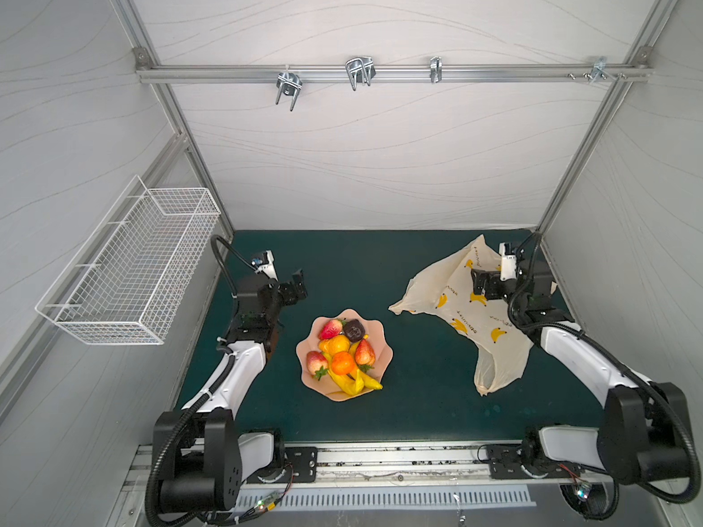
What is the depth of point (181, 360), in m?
0.963
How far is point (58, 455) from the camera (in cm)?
57.0
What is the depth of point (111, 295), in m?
0.665
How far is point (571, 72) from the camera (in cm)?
80.9
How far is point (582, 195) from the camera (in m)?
1.063
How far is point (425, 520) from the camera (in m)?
0.688
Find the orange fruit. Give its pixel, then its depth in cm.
(342, 363), 83.0 cm
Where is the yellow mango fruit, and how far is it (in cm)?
(339, 343), 88.0 cm
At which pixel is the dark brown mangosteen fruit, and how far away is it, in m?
(354, 330), 0.896 m
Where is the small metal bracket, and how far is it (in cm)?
(436, 73), 80.4 cm
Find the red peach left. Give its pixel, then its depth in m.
(317, 363), 0.844 m
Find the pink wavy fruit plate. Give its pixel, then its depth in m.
(345, 360), 0.836 m
